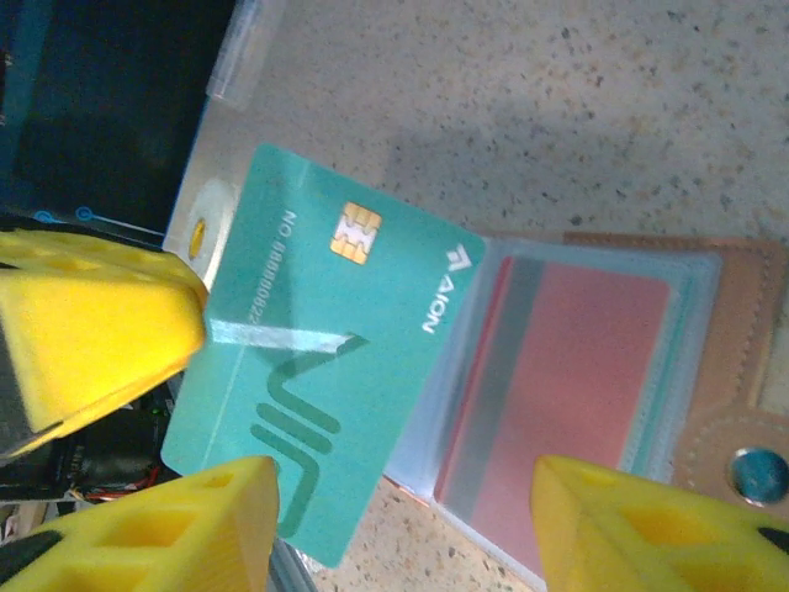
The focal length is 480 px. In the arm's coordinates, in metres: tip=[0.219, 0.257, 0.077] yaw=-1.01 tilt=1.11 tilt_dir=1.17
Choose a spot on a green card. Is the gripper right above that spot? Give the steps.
Green card: at (340, 284)
Where the gripper would land: (588, 480)
Gap right in the image: about -0.003 m
Gap up in the image: about 0.038 m
Image right, in the arm's axes = (cos(yaw), sin(yaw)) = (cos(-1.01), sin(-1.01)) = (0.532, -0.847)
Image up, in the arm's axes = (-sin(yaw), cos(yaw)) = (0.847, 0.532)
Move = gap right * image right + gap up * image up = -0.003 * (0.532, -0.847) + 0.038 * (0.847, 0.532) = (0.031, 0.023) m
New position = tip + move = (0.219, 0.257) + (0.031, 0.023) = (0.250, 0.280) m
Length of the move = sqrt(0.031^2 + 0.023^2) = 0.039 m
Lined up (within 0.02 m)? 0.039 >= 0.02, so no
